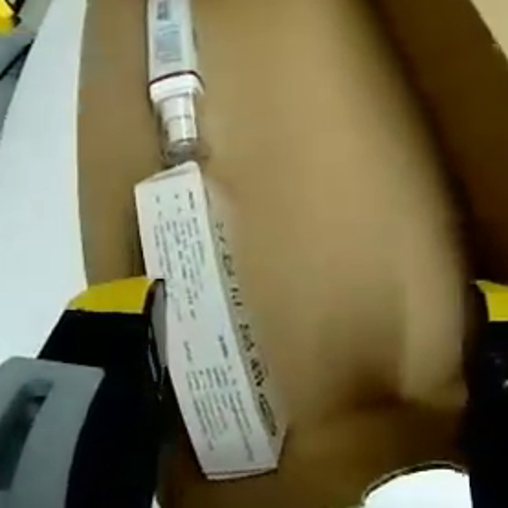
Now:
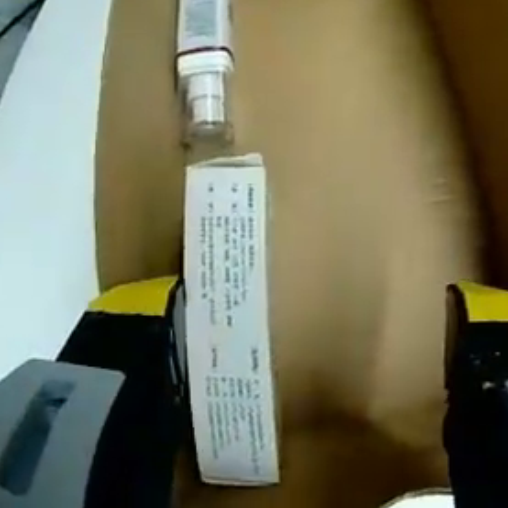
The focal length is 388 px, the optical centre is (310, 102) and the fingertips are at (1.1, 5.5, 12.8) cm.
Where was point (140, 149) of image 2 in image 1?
[121, 172]
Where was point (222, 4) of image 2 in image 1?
[187, 32]
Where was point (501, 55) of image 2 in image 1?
[448, 41]
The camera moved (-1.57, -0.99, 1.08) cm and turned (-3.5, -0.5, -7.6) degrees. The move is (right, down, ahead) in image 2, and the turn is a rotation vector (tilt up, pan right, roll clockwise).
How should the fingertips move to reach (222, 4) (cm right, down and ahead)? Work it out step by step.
Same point in image 1: (187, 32)
Lens distortion: too large to triangulate
Estimated depth ≈ 20.3 cm
Right of the camera ≈ -4.8 cm
Down from the camera ≈ -5.4 cm
From the fingertips = (right, down, depth) - fingertips = (-4.8, -5.4, 20.3) - (1.1, 5.5, 12.8) = (-5.9, -10.9, 7.5) cm
Between the fingers? no
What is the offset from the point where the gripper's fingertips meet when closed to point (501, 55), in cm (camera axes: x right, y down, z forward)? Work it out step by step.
Same point in image 1: (448, 41)
Lens distortion: too large to triangulate
Estimated depth ≈ 15.2 cm
Right of the camera ≈ 8.2 cm
Down from the camera ≈ -2.0 cm
From the fingertips = (right, down, depth) - fingertips = (8.2, -2.0, 15.2) - (1.1, 5.5, 12.8) = (7.1, -7.5, 2.4) cm
Between the fingers? no
